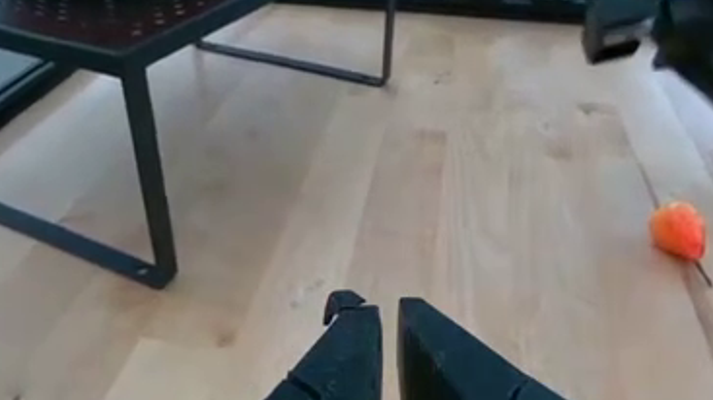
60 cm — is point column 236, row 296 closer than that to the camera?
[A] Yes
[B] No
A
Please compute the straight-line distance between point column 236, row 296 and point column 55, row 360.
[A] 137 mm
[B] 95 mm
B
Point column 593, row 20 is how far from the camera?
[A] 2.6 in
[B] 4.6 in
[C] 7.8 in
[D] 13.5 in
D
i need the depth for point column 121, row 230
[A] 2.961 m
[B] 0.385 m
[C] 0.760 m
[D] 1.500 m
B
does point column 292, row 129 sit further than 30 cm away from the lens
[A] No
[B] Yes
B
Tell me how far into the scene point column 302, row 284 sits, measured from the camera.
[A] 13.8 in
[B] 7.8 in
A
